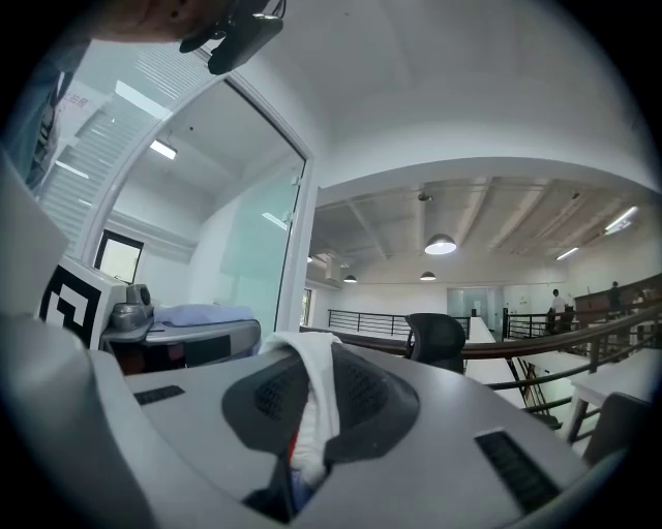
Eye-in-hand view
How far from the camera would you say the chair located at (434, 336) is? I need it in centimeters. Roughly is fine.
47
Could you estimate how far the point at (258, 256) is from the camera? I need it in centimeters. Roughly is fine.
101
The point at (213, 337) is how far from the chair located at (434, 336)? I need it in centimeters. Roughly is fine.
63
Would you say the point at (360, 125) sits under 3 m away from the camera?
Yes
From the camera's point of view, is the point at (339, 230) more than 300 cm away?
Yes
